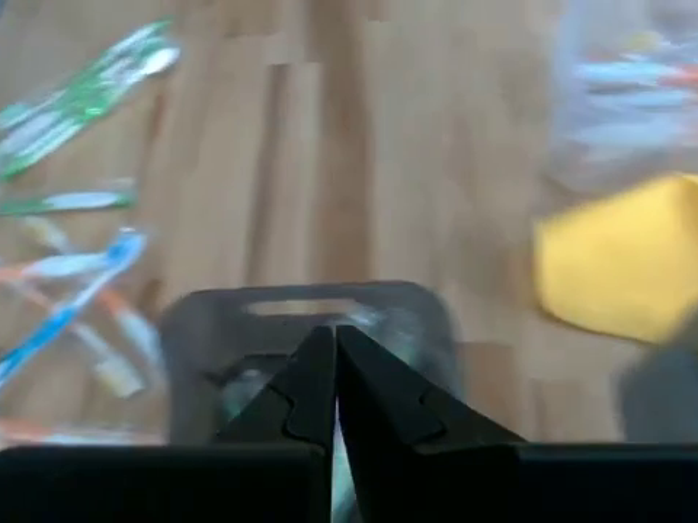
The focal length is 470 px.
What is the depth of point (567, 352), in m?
0.269
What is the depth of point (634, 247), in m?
0.269
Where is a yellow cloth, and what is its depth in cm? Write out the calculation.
Position in the image: (646, 252)
Opposite edges: (643, 185), (643, 339)
Size in pixels = 339 - 185 = 154 px
Physical size ≈ 8.9 cm
Depth = focal length * physical size / size in pixels = 470 * 8.9 / 154 = 27.2 cm
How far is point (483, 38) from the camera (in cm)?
39.5
